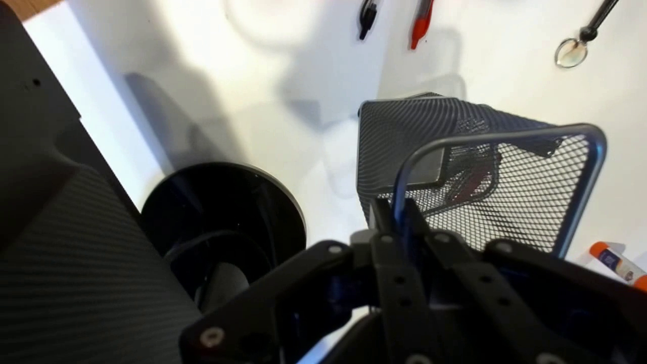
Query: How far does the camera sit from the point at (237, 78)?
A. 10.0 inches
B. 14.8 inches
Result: B
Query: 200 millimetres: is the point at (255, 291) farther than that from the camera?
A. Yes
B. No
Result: B
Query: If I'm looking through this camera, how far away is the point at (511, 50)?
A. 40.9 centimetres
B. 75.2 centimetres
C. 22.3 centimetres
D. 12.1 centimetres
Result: A
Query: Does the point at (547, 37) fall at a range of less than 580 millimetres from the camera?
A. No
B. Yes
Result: B
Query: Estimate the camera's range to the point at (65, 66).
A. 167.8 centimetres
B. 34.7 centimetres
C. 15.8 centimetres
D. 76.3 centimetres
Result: B
